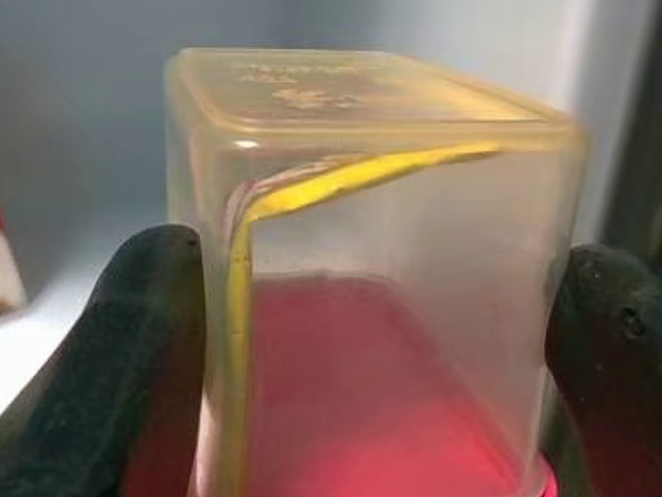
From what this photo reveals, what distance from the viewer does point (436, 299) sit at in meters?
0.096

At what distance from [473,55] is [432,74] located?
0.062 metres

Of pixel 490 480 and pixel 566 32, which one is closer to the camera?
pixel 490 480

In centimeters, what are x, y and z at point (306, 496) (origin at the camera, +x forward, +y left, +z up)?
(10.1, 0.3, -3.4)

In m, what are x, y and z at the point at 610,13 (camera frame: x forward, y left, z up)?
(0.144, -0.057, 0.048)

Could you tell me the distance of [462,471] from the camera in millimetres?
107

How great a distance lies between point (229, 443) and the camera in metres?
0.094

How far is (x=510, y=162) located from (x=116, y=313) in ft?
0.169

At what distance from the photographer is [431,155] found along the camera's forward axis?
0.089 m

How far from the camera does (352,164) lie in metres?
0.086

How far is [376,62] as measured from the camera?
0.143 m

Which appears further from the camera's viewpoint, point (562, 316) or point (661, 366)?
point (562, 316)

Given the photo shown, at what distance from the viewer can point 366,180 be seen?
0.285 ft

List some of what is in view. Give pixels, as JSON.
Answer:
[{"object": "yellow see-through container", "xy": [371, 329]}]

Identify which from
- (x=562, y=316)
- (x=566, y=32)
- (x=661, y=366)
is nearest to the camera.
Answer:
(x=661, y=366)

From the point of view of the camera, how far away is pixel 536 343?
0.102 m

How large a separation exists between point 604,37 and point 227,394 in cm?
10.9
